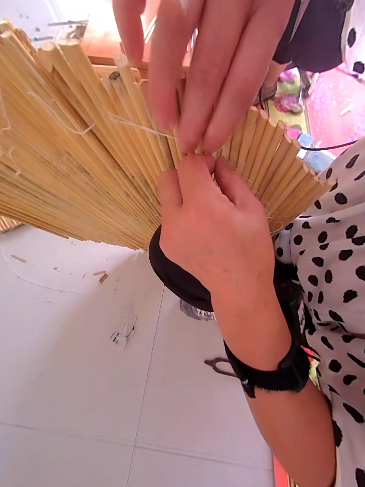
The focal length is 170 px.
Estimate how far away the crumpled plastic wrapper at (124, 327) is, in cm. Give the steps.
Edges: (132, 307), (115, 344)
Actual size ≈ 14.7 cm
Apparent size = √((132 − 115)² + (344 − 307)²) = 41 px
Depth = focal length × actual size ÷ apparent size = 170 × 14.7 ÷ 41 = 61.0 cm
